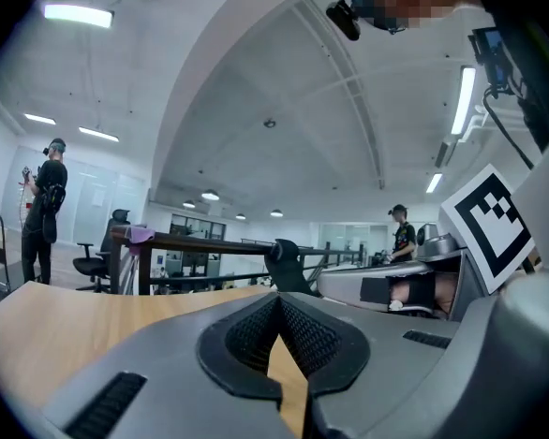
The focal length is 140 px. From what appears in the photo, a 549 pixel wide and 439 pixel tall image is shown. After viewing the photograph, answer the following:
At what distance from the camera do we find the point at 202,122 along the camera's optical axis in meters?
2.548

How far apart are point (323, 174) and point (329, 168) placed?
372 mm

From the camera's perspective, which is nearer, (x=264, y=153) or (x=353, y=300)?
(x=353, y=300)

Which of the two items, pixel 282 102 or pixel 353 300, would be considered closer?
pixel 353 300

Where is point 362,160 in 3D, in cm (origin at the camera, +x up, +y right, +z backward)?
(162.8, 238.6, -335.2)

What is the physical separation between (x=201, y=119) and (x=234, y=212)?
4115mm

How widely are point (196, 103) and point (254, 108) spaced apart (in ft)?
3.774

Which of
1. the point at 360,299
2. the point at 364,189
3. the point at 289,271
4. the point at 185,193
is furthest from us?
the point at 185,193

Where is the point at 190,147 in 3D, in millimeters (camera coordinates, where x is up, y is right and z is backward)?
(1969, -2265, -3276)

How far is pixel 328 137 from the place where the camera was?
2814 mm

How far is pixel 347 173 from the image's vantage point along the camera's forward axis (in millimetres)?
4071

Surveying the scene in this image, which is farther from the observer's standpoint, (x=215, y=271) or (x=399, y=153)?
(x=215, y=271)

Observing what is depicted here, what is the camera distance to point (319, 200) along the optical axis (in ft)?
17.806

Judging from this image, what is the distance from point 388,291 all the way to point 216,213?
6375 millimetres

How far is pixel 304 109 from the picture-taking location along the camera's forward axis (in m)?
2.210

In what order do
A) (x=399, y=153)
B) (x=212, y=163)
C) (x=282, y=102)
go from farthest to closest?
(x=212, y=163) → (x=399, y=153) → (x=282, y=102)

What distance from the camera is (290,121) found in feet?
8.276

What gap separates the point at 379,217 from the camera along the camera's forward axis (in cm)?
448.3

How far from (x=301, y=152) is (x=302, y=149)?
0.096m

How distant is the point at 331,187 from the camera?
502.8 cm

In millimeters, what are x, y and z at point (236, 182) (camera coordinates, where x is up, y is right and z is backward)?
(1393, -1437, -5181)

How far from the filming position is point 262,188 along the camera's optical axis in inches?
217.71

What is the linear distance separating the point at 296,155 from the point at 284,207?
2614mm
